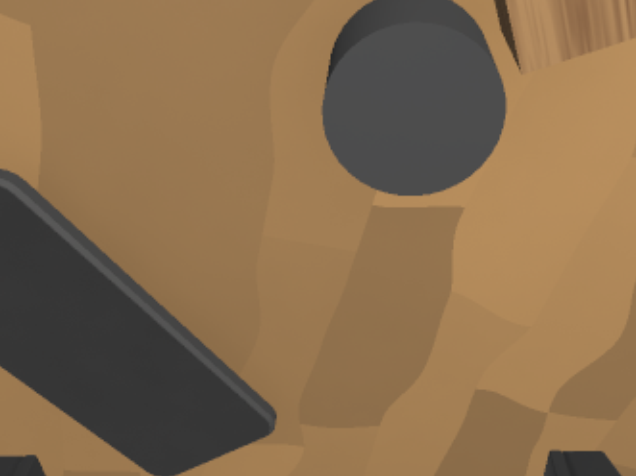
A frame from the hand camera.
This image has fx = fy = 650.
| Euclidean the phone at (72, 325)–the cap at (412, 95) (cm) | 15.7 |
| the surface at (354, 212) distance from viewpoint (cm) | 22.0 |
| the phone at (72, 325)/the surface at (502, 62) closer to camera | surface at (502, 62) |
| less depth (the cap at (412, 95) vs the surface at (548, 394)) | cap at (412, 95) |
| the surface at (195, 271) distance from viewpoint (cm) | 24.0 |
